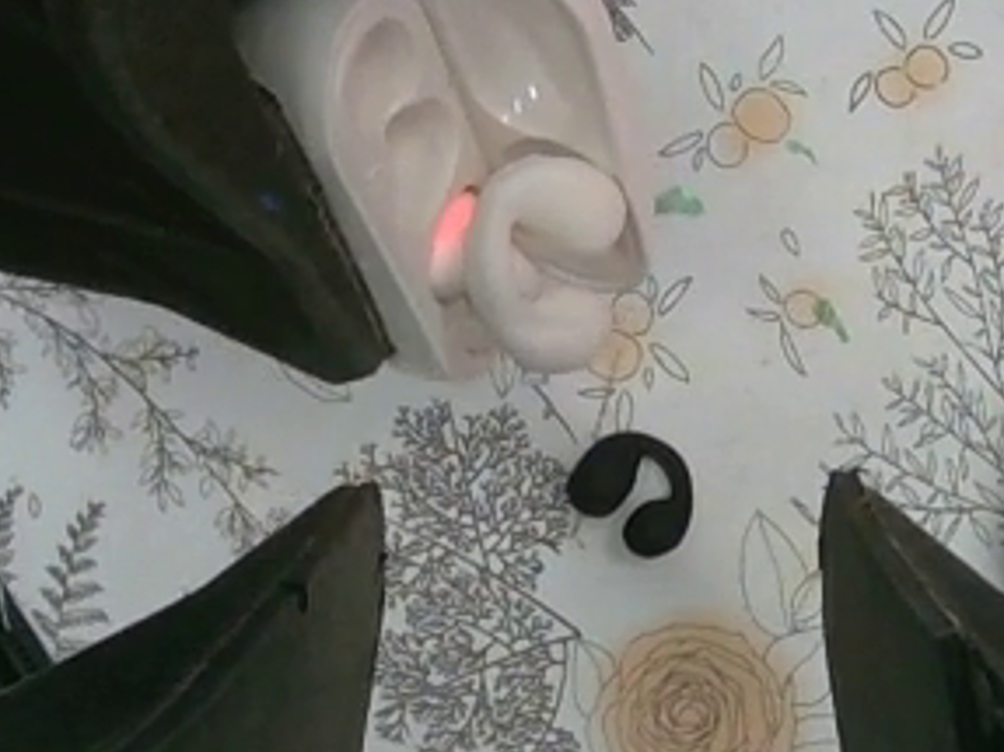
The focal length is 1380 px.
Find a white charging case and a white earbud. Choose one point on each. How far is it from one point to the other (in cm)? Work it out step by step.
White charging case: pixel (467, 64), depth ≈ 16.9 cm
White earbud: pixel (561, 204), depth ≈ 17.4 cm
Offset across the image ≈ 2.0 cm
Depth offset = 17.4 - 16.9 = 0.5 cm
Straight-line distance = sqrt(offset across the image^2 + depth offset^2) = sqrt(2.0^2 + 0.5^2) = 2.1 cm
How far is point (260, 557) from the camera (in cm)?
12.1
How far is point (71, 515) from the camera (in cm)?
30.6
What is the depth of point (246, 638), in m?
0.099
